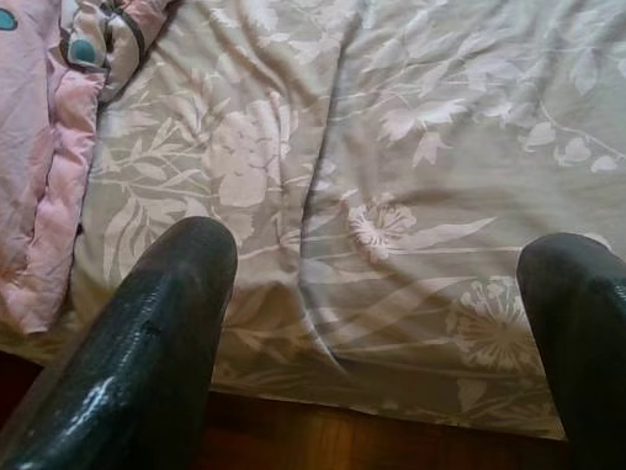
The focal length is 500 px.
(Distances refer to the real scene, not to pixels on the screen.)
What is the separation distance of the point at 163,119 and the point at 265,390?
11.70 inches

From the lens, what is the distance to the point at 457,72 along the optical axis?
0.417 m

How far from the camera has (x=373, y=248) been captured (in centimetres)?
38.4

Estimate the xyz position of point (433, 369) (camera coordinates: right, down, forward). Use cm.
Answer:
(9.3, 10.4, 37.9)

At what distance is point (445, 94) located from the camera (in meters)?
0.412

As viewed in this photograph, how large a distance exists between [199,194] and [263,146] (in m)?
0.075

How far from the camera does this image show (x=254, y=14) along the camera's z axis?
0.538 m

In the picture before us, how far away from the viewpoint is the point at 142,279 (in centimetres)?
7.4

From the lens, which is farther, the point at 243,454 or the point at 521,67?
the point at 243,454

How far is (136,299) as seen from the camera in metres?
0.068

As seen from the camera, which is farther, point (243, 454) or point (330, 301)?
point (243, 454)

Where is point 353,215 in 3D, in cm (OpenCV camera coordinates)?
(3.2, -1.6, 40.1)

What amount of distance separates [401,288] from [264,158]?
0.580 feet

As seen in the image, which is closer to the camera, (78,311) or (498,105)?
(498,105)

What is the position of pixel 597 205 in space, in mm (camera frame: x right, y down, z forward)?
(198, -21, 332)

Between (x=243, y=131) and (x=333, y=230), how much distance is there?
146 mm

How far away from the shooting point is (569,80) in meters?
0.376

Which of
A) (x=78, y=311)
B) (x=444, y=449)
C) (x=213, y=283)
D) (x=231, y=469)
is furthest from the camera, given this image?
(x=231, y=469)

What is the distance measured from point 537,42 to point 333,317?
286 mm

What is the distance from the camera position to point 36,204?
0.501 m

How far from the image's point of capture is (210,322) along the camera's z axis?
0.084 m

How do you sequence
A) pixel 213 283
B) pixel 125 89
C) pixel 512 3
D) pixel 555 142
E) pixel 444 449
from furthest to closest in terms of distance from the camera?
pixel 444 449 → pixel 125 89 → pixel 512 3 → pixel 555 142 → pixel 213 283

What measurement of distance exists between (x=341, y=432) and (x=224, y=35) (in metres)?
0.594
